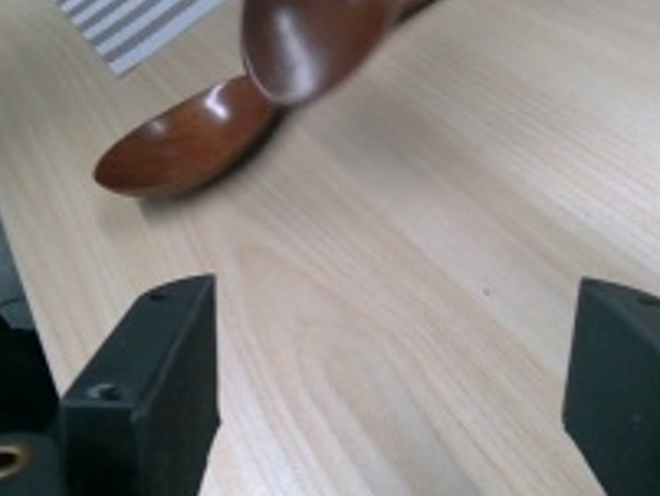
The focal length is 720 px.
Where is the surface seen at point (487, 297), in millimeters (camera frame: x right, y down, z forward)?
(37, 12, 168)

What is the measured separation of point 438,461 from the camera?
14.8cm

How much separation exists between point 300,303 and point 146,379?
119 millimetres

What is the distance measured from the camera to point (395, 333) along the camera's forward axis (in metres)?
0.172

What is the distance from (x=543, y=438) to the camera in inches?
5.63

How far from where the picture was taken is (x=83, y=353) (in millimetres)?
209

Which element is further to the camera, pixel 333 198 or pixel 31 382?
pixel 31 382

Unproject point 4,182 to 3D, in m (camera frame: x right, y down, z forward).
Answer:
(-0.131, -0.026, 0.288)

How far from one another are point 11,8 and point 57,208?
0.199m

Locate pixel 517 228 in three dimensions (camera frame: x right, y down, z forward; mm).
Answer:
(46, -5, 177)

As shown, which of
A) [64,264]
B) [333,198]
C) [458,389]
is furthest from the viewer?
[64,264]

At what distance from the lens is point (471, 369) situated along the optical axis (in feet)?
0.520

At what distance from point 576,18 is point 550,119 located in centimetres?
4.2

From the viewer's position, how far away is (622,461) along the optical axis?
8.6cm

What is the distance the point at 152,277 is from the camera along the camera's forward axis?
8.58 inches

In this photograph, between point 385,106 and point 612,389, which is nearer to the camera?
point 612,389

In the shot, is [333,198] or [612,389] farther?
[333,198]

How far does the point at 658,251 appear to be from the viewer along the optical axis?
0.520ft

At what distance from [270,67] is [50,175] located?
13.6 centimetres

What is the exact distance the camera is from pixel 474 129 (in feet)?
0.668

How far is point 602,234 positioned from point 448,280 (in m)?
0.037

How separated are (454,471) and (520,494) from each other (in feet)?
0.046

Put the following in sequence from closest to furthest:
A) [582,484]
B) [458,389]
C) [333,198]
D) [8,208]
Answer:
[582,484]
[458,389]
[333,198]
[8,208]
